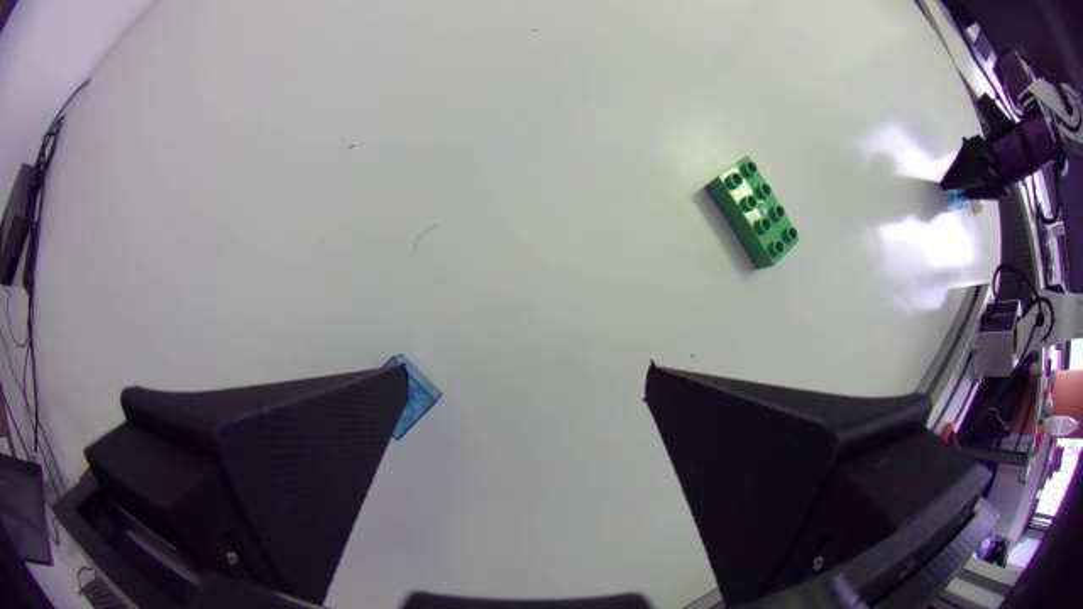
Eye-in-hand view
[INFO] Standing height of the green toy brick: 22 millimetres
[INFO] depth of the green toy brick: 191 millimetres
